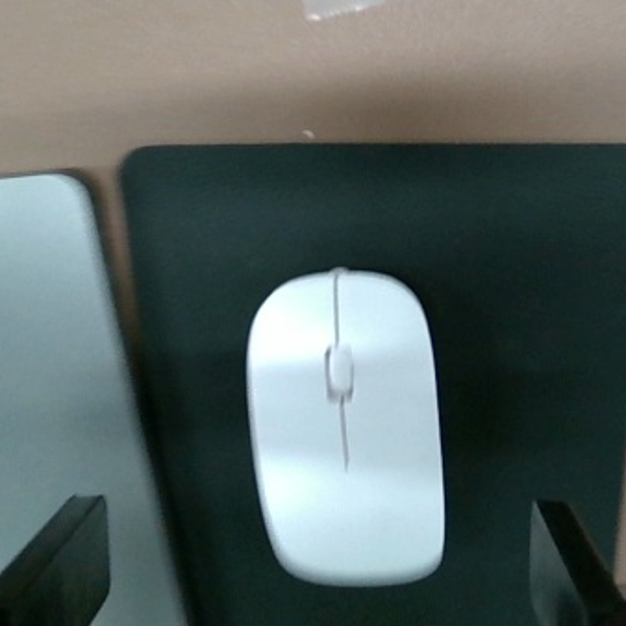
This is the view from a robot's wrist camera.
The depth of the white mouse located at (338, 356) is 220 millimetres.
To be aimed dead at the white mouse located at (338, 356), I should move in my camera view up.
